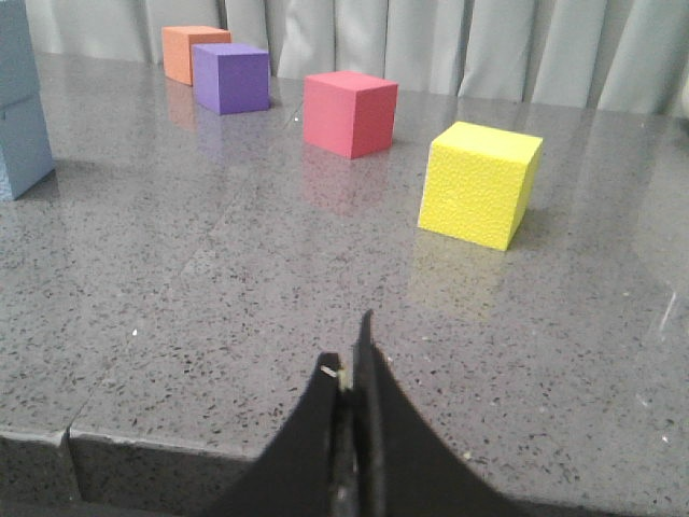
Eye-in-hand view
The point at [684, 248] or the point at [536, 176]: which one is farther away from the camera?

The point at [536, 176]

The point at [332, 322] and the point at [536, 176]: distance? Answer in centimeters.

29.4 centimeters

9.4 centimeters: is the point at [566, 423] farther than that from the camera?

Yes

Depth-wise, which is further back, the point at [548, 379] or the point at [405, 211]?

The point at [405, 211]

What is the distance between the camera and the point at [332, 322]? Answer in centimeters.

26.1 centimeters

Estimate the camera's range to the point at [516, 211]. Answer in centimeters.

33.0 centimeters

